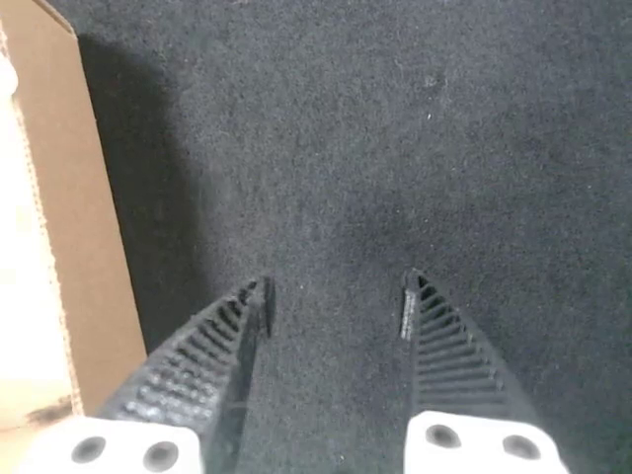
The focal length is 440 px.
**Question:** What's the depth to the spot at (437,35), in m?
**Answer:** It's 0.18 m away.

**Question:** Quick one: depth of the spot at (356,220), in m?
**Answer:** The spot at (356,220) sits about 0.18 m away.

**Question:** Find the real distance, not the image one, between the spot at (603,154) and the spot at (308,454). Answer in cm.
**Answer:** That's roughly 16 cm.

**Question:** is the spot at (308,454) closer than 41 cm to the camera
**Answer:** yes

